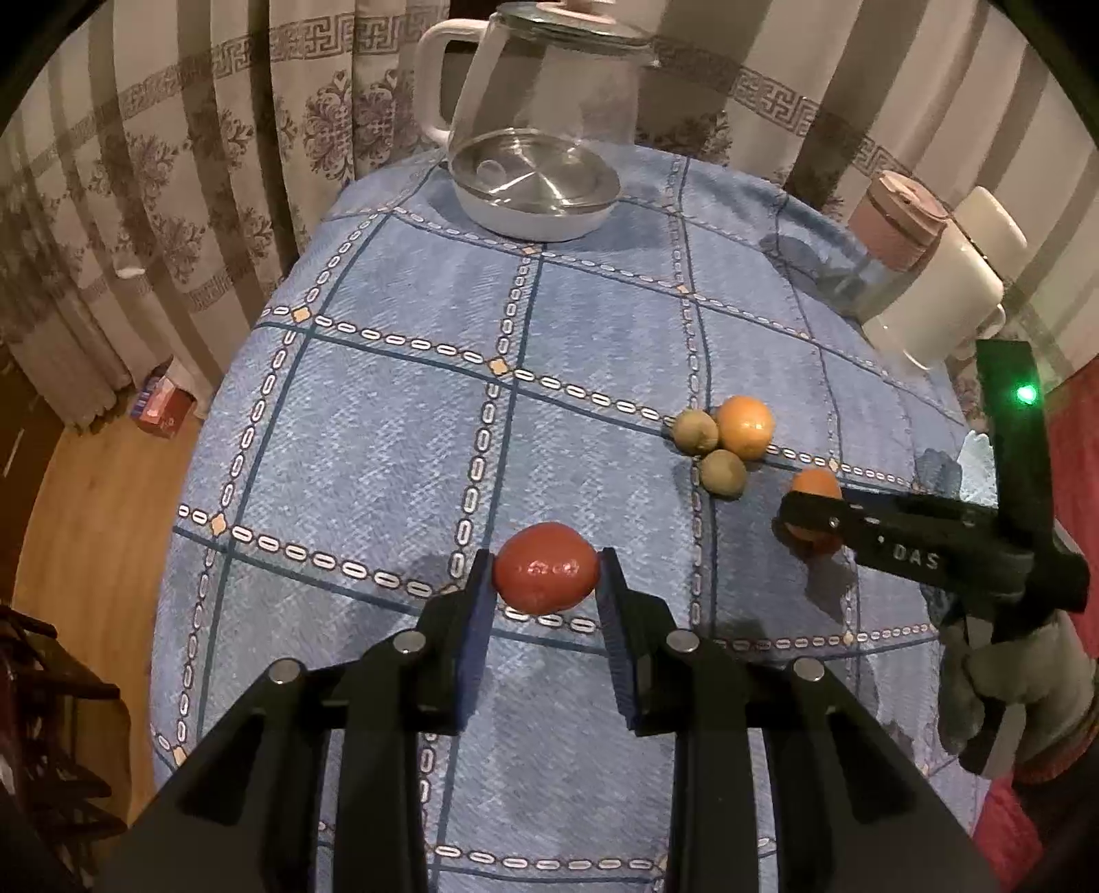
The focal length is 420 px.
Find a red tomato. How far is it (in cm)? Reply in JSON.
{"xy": [545, 566], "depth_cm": 11.1}
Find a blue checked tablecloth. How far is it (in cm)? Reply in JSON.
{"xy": [411, 426], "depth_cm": 21.2}
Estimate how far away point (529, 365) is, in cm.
24.7
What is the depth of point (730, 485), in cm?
22.4
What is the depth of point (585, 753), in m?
0.162
